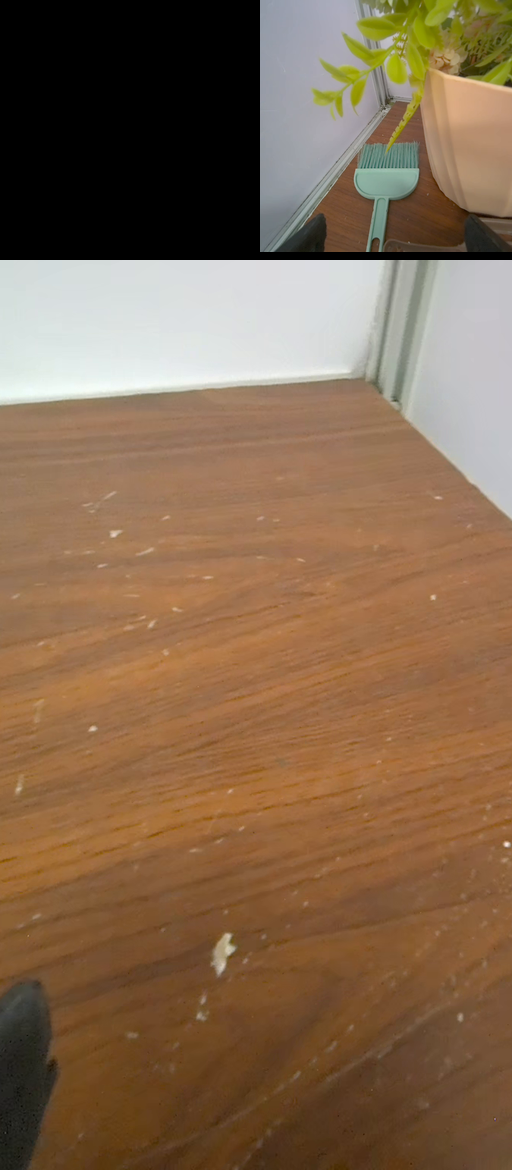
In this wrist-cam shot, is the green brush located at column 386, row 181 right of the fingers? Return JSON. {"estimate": false}
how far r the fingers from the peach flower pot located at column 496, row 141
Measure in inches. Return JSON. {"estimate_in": 3.4}
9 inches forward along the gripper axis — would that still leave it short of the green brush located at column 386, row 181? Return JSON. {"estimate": false}
